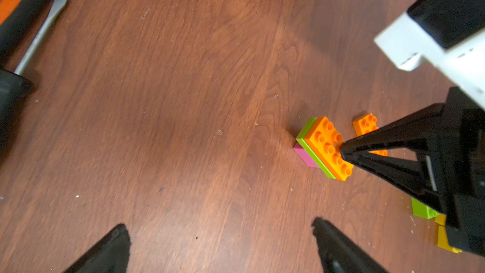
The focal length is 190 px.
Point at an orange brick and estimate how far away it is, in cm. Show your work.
Position in the image: (323, 139)
Endpoints: (312, 125), (351, 172)
Size in pixels = √((351 − 312)² + (172 − 125)²) = 61 px
Real size ≈ 6.7 cm
Depth = focal length × real size ÷ size in pixels = 190 × 6.7 ÷ 61 = 20.9 cm
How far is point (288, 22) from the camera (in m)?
0.249
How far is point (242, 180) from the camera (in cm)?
21.1
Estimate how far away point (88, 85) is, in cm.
16.8
